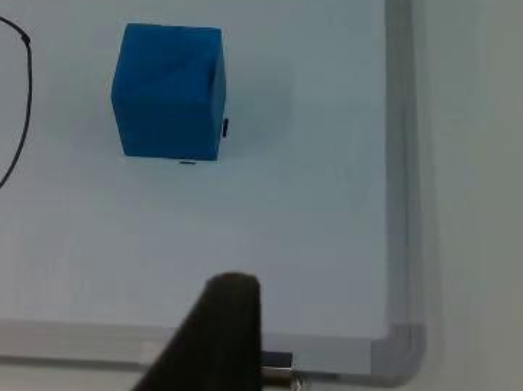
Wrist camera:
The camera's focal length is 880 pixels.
Q1. The blue cube: how wide? Tell me briefly.
A1. Close to 58 mm.

Q2. Depth to the blue cube, please. Tell me briefly.
A2. Somewhere near 427 mm.

